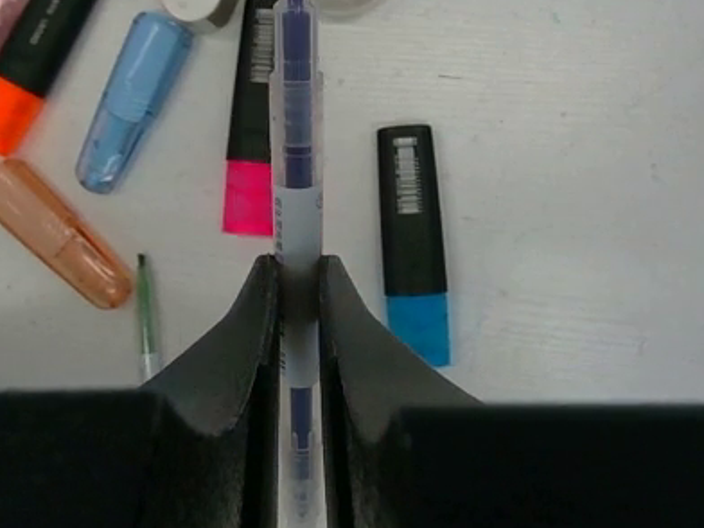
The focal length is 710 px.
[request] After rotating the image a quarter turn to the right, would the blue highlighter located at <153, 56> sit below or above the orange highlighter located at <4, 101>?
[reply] below
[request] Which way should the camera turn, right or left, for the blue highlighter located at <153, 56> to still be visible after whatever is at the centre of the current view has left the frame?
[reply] left
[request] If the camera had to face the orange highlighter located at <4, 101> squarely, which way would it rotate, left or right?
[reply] left
